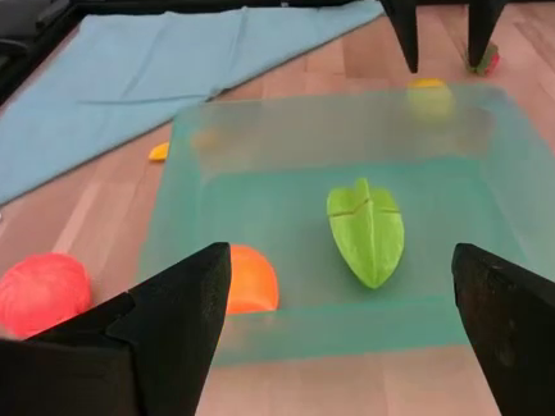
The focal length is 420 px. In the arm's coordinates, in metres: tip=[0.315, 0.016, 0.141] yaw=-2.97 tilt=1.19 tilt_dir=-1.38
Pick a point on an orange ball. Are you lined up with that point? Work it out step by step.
Orange ball: pixel (41, 289)
Going straight down, the gripper lands: below the image
Offset right in the image ≈ -0.170 m
Offset up in the image ≈ 0.071 m
Image right, in the arm's axes = (cos(yaw), sin(yaw)) = (cos(-2.97), sin(-2.97)) = (-0.985, -0.171)
Image up, in the arm's axes = (-sin(yaw), cos(yaw)) = (0.171, -0.985)
Move = offset right × image right + offset up × image up = -0.170 × (-0.985, -0.171) + 0.071 × (0.171, -0.985) = (0.180, -0.041) m
New position = tip + move = (0.315, 0.016) + (0.180, -0.041) = (0.495, -0.025) m
Distance to move = √(0.180² + (-0.041)²) = 0.185 m
Lined up (within 0.02 m)? 0.185 ≥ 0.02, so no
